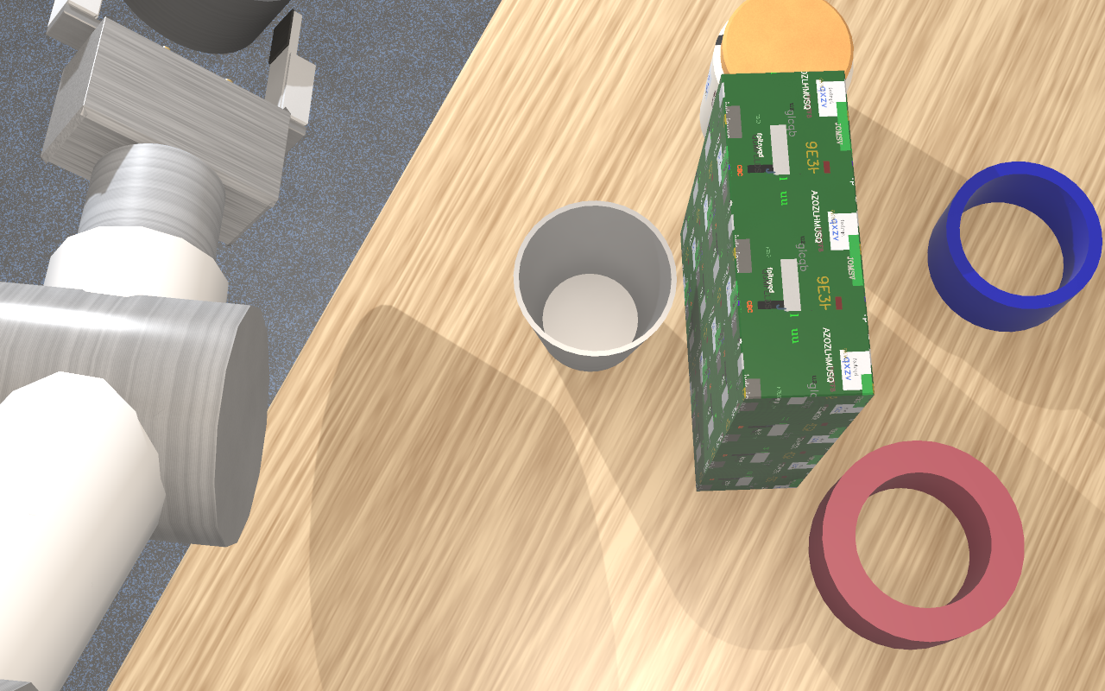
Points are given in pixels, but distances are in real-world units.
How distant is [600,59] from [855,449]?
0.29 metres

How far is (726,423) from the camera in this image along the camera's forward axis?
0.81 metres

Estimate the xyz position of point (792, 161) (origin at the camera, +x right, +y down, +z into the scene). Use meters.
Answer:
(0.113, -0.087, 0.776)

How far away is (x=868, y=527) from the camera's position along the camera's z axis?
0.96 metres

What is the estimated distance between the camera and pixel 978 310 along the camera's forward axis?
97.4 cm

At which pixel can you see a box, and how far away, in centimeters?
(773, 282), 75.9 centimeters

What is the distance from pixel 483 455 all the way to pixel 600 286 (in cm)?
12.6

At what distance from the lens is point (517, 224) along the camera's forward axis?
101.0 centimetres

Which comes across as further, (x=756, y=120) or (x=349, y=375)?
(x=349, y=375)

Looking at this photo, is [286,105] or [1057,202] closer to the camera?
[286,105]

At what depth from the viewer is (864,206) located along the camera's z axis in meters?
1.02

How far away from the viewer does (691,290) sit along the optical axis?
37.52 inches

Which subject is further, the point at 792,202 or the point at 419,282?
the point at 419,282

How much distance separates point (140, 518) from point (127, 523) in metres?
0.01

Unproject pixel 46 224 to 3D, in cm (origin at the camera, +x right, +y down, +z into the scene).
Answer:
(-58.6, -14.0, 189.4)

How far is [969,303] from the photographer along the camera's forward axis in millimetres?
974

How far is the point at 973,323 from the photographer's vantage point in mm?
995

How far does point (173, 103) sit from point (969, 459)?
477 mm
